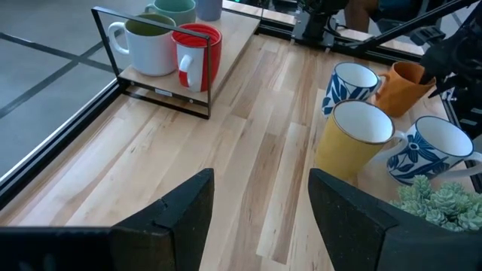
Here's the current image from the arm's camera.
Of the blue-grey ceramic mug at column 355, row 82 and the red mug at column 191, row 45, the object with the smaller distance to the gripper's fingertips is the red mug.
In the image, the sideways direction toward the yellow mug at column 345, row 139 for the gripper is right.
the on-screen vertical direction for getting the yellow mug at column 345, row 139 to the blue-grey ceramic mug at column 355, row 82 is up
